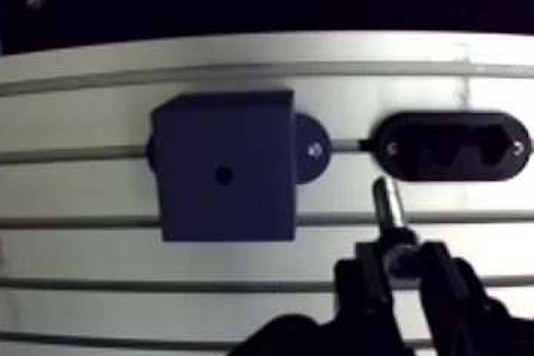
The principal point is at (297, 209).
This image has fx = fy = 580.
Where is the black oval fixture located with respect to the camera? Answer as x, y, z in inches, with axes x right, y up, z backward.
(3.8, 1.5, -13.8)
